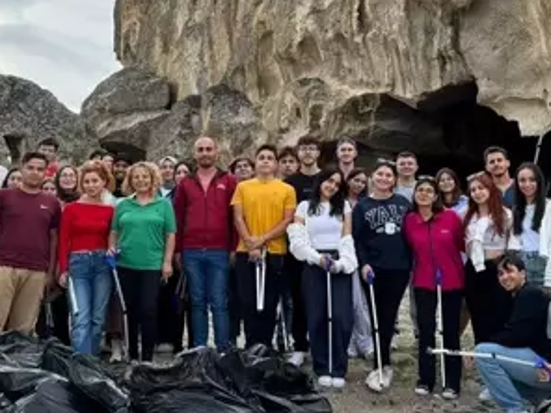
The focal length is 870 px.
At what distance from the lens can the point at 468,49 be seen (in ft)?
60.4

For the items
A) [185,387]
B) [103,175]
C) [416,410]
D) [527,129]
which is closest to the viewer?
[185,387]

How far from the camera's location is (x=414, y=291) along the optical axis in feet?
21.1

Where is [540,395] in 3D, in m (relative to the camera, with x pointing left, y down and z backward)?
(-1.68, 1.19, -5.51)

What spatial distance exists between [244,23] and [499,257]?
17.6 metres

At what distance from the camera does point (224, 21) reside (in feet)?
79.3

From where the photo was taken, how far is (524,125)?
726 inches

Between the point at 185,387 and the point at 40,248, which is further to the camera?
the point at 40,248

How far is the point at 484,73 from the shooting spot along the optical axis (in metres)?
18.4

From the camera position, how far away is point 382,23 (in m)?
19.4

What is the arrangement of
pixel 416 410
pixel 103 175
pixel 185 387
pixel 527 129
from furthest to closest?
pixel 527 129
pixel 103 175
pixel 416 410
pixel 185 387

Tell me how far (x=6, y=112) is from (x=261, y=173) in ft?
29.2

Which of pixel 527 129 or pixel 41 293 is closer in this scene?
pixel 41 293

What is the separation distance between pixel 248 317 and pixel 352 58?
1415 cm

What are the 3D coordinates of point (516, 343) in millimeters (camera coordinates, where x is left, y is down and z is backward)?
(-1559, 882, -5627)

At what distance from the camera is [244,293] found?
6.79 m

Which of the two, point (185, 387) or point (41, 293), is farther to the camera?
point (41, 293)

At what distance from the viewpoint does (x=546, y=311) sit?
5.57 metres

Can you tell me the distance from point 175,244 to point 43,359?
1815 millimetres

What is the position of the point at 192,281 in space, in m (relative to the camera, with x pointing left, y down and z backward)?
(0.64, 0.58, -6.80)

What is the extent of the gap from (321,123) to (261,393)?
1683 cm

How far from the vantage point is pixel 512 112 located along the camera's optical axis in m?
18.5

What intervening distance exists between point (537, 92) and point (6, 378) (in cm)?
1509
